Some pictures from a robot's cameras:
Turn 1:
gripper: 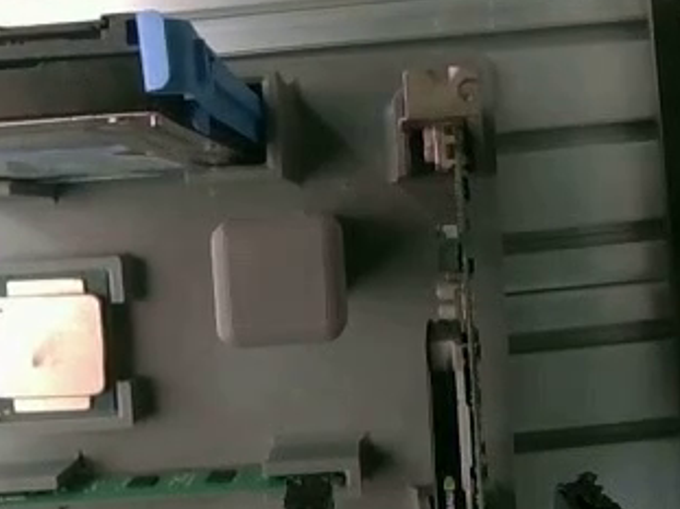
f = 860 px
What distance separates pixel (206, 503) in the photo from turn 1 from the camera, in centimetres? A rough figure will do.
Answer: Pixel (206, 503) in the photo from turn 1 sits about 34 cm away.
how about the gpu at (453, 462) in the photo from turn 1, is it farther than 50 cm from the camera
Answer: no
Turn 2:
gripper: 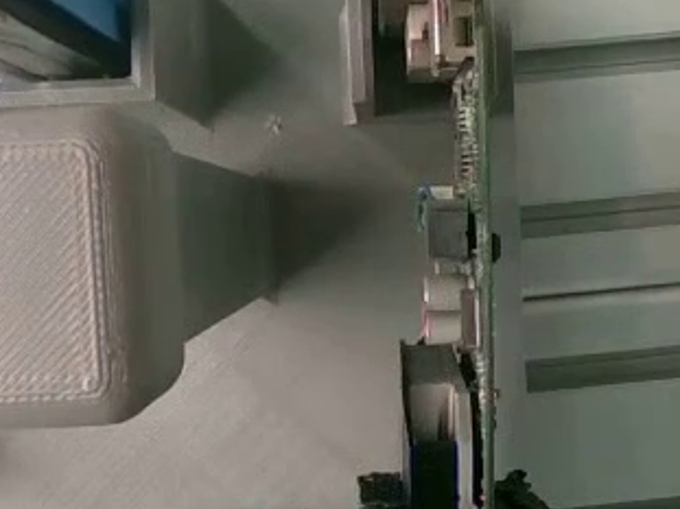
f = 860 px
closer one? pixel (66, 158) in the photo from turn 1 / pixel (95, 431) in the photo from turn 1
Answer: Pixel (66, 158) in the photo from turn 1 is closer.
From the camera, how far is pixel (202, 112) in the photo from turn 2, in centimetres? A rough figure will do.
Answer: That's 21 cm.
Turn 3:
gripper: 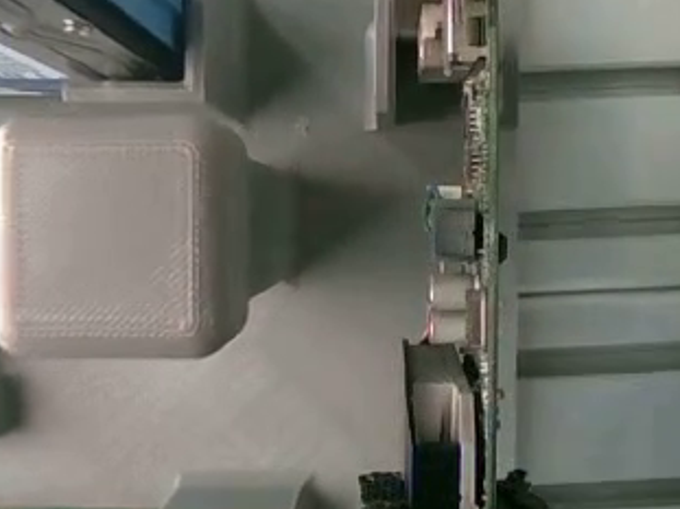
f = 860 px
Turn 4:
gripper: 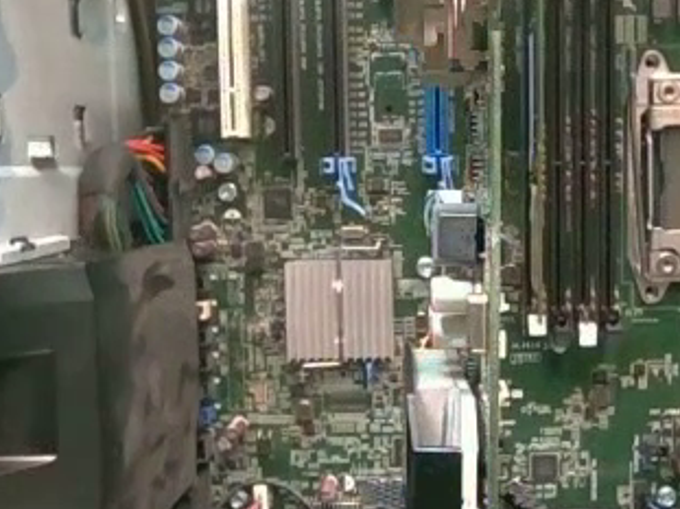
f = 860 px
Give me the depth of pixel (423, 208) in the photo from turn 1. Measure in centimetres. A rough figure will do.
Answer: It's roughly 33 cm from the lens.
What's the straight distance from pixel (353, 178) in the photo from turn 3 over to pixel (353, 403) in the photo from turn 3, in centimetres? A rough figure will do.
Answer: 6 cm
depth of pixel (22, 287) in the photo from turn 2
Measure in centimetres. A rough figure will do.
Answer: The camera is 8 cm from pixel (22, 287) in the photo from turn 2.
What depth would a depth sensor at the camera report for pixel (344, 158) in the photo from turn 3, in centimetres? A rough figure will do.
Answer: I'd estimate 24 cm.
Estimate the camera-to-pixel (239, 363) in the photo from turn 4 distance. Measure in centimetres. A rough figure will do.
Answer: 37 cm from the camera.
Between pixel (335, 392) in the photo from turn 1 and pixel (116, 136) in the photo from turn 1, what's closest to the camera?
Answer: Pixel (116, 136) in the photo from turn 1.
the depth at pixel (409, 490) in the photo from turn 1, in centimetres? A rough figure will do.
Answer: I'd say 34 cm.
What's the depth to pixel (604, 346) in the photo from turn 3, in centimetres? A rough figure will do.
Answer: About 24 cm.
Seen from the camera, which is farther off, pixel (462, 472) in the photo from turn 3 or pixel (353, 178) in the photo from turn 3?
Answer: I'd go with pixel (353, 178) in the photo from turn 3.
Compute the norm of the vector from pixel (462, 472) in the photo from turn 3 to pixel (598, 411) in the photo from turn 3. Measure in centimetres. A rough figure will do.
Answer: About 12 cm apart.
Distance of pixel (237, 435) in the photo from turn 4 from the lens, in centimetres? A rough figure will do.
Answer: Approximately 36 cm.
